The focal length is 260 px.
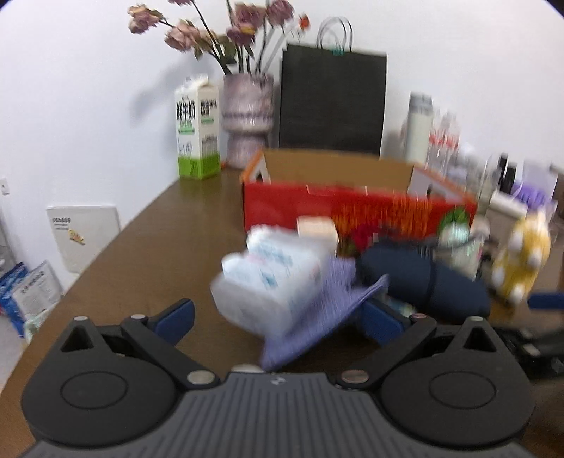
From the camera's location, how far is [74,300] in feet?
0.639

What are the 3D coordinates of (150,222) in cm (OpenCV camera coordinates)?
(-18.7, -2.0, 35.0)

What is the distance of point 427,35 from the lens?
0.518m

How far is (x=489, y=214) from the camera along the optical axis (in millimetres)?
457

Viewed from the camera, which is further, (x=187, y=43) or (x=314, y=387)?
(x=187, y=43)

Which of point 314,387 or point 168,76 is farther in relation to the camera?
point 168,76

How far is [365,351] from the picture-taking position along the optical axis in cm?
17.4

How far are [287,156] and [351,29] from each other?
0.460 meters

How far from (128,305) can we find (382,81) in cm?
65.3

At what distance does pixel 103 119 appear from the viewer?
656mm

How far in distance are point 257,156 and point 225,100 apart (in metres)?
0.246

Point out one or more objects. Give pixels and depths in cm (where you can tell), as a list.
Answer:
- purple cloth (317,310)
- milk carton (197,134): 49.7 cm
- white plastic bottle (268,278): 17.7 cm
- yellow-and-white plush toy (522,261)
- black paper bag (331,102): 55.5 cm
- open red cardboard box (353,208): 28.6 cm

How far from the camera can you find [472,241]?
0.218 m

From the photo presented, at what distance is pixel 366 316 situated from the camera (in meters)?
0.125

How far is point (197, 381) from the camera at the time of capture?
0.187 feet

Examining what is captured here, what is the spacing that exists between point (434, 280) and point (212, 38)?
24.59 inches

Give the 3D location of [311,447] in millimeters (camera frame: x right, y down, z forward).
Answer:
(6, 39, 37)

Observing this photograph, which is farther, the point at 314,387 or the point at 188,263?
the point at 188,263
